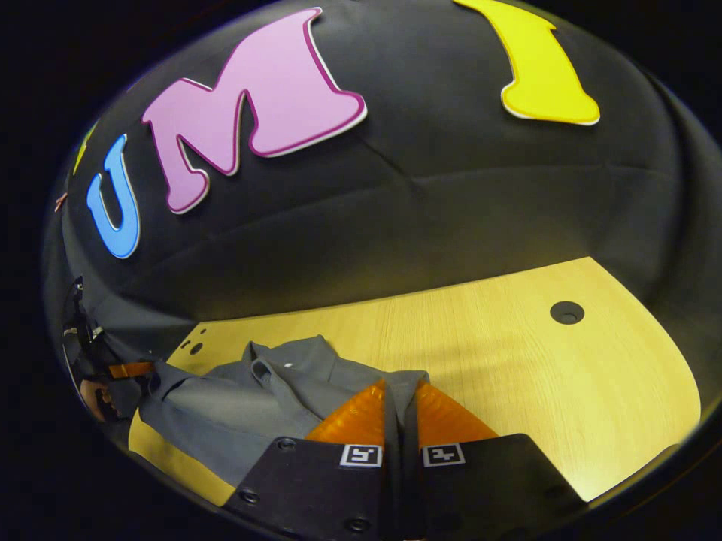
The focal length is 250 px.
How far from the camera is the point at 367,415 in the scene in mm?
94

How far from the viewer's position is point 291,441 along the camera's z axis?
6.5 cm

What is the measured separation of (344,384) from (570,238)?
1.456ft

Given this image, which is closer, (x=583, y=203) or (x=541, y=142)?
(x=541, y=142)

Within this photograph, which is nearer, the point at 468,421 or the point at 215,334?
the point at 468,421

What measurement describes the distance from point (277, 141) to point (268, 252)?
0.665 ft

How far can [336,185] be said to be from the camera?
0.933ft

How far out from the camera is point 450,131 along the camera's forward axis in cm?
21.7

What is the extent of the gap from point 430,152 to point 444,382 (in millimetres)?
308

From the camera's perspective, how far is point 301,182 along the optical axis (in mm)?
284

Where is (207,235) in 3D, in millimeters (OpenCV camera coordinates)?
(-270, -70, 358)

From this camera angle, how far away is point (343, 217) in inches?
12.56

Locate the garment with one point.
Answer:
[242, 421]

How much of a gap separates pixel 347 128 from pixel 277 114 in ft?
0.30

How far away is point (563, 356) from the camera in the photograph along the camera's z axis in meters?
0.19

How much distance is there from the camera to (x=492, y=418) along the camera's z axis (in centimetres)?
17.5

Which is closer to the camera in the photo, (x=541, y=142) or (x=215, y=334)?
(x=541, y=142)

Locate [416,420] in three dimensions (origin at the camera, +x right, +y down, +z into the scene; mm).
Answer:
(23, 78, 89)
